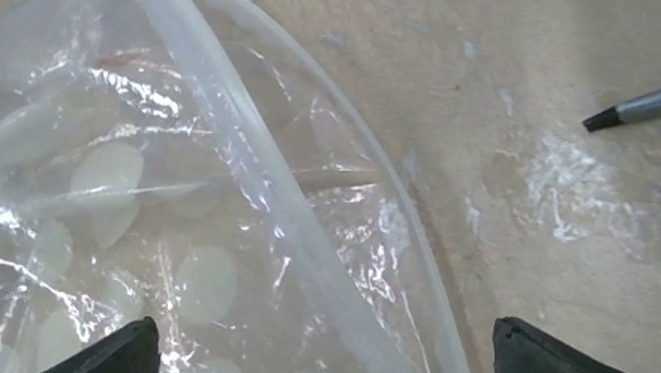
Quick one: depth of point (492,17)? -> 209 millimeters
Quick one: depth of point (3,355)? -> 290 millimeters
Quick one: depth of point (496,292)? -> 190 millimeters
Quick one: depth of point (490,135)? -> 201 millimeters
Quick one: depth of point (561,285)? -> 181 millimeters
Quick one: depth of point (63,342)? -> 273 millimeters
